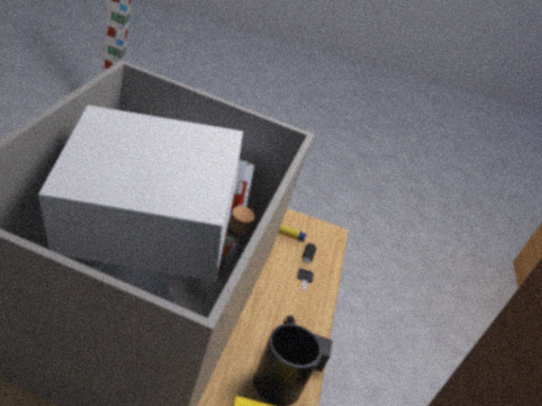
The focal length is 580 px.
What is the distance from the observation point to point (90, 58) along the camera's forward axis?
9.005ft

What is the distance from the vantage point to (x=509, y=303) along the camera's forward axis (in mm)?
1060

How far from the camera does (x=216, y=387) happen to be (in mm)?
704

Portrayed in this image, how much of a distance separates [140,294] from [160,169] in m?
0.198

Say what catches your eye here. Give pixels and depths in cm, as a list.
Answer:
- mug (282,375): 67.3 cm
- box (143,193): 62.6 cm
- cylinder (241,220): 75.6 cm

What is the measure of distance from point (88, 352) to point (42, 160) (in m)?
0.268

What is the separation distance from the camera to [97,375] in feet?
1.881

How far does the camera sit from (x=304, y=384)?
2.277 feet

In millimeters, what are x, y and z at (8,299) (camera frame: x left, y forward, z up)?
(256, 550, -94)

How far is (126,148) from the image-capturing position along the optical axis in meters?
0.674

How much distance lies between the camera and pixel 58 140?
725mm

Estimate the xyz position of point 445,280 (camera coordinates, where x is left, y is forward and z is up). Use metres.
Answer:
(-0.631, 2.116, -0.283)

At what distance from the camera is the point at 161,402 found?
1.858 feet
